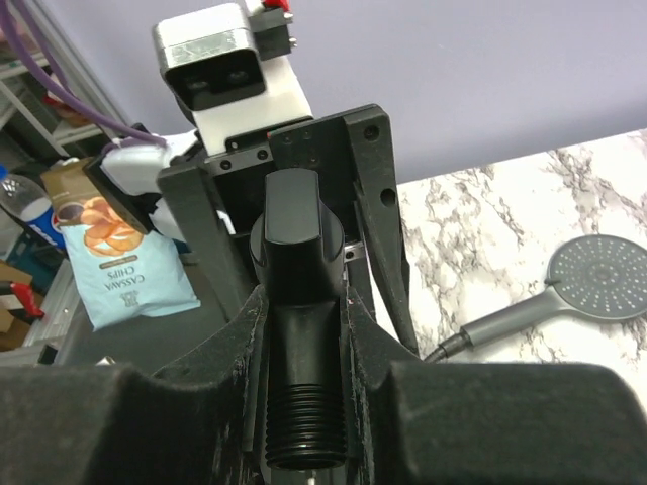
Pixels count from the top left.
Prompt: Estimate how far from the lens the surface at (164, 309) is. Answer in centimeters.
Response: ~65 centimeters

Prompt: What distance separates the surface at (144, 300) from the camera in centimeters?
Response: ~63 centimeters

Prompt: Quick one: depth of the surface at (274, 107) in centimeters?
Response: ~20 centimeters

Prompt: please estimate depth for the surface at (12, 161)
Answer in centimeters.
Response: ~228 centimeters

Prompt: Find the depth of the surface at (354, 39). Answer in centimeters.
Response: ~55 centimeters

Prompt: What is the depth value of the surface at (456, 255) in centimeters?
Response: ~59 centimeters

